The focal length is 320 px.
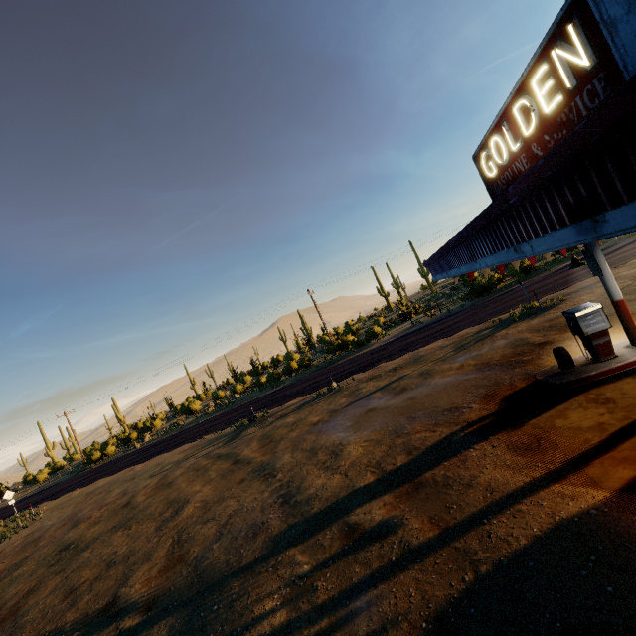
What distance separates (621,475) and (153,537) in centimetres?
1355

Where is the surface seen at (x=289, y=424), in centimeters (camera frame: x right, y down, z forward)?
(-154, 581, 1730)

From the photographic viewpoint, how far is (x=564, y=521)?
16.0 ft

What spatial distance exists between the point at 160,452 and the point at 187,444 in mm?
3796

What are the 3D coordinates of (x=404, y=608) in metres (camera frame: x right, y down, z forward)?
(1.29, 4.31, 4.71)

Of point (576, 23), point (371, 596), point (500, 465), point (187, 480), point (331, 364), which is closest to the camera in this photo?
point (576, 23)

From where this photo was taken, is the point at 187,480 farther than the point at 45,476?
No

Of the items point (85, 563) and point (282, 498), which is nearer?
point (282, 498)

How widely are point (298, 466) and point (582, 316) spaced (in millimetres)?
9998

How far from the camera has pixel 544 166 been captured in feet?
8.64

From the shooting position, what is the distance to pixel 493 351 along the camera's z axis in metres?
13.9

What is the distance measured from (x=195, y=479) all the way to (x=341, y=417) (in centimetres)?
799

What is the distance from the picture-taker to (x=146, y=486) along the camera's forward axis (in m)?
18.7

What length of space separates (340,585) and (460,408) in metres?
6.42

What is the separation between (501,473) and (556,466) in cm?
99

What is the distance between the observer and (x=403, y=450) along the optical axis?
917 cm

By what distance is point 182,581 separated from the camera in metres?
7.98

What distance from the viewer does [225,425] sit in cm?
2517

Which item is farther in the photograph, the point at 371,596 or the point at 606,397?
the point at 606,397

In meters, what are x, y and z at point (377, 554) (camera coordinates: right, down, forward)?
(1.10, 4.40, 5.92)

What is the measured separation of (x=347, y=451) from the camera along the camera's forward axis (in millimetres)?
10773

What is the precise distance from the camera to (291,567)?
6.62 meters

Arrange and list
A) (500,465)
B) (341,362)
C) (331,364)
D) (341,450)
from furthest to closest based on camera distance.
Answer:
1. (331,364)
2. (341,362)
3. (341,450)
4. (500,465)
